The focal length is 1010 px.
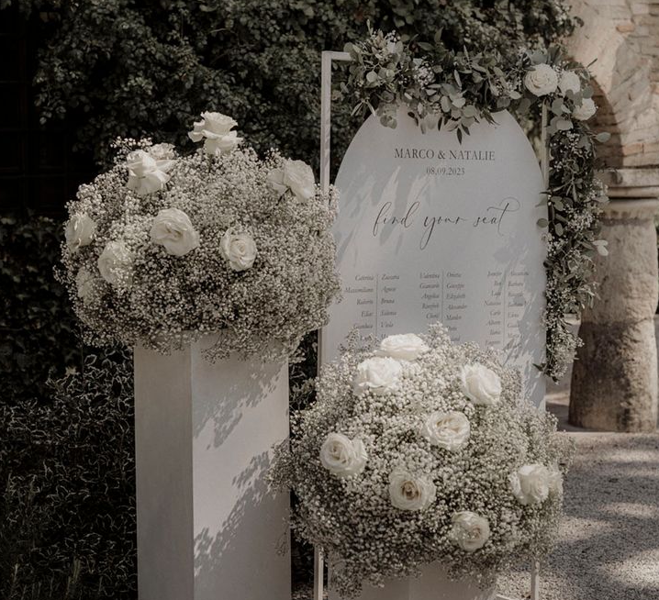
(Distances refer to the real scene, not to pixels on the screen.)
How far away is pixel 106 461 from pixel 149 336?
148 cm

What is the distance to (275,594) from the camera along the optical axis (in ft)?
11.4

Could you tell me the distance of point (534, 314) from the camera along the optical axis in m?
4.12

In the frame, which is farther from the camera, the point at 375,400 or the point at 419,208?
the point at 419,208

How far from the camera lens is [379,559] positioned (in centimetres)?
289

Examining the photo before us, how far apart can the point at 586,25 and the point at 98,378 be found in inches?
170

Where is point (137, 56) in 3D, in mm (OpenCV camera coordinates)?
(-1054, -1335, 5554)

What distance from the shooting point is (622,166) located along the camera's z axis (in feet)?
23.9

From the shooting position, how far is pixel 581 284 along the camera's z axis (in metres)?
4.20

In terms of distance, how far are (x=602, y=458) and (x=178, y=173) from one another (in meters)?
4.61

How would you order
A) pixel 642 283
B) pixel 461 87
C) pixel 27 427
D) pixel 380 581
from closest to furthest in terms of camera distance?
pixel 380 581 < pixel 461 87 < pixel 27 427 < pixel 642 283

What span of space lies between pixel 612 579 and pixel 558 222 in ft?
6.07

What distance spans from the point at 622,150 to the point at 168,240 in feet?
16.5

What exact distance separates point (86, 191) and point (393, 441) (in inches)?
51.5

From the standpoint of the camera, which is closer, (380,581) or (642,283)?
(380,581)

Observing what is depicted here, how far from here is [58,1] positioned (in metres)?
5.54

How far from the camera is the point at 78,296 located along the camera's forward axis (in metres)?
3.34

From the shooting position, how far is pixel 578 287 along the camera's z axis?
419 centimetres

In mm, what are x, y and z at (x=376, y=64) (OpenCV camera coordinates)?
(167, -833, 3586)

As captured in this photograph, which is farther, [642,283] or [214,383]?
[642,283]

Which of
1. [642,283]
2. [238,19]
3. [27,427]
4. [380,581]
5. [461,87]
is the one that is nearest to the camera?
[380,581]

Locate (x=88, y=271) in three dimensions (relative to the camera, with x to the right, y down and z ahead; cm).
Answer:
(-77, -9, 324)

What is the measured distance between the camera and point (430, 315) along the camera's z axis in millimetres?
3827
